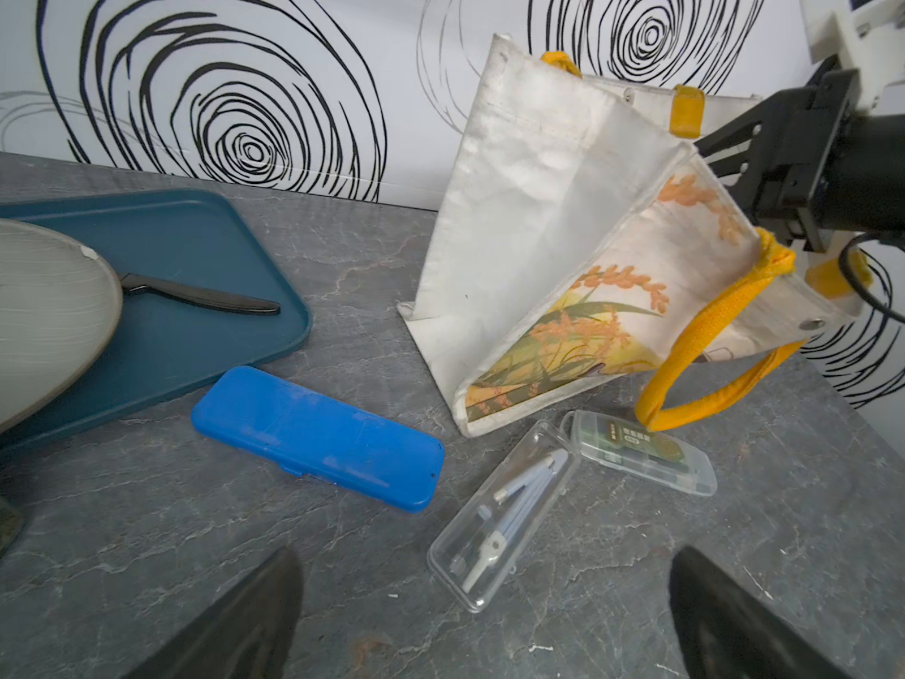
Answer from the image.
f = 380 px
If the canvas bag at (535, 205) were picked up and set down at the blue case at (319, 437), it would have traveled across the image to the left.
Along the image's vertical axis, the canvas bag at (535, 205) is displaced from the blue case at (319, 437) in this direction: up.
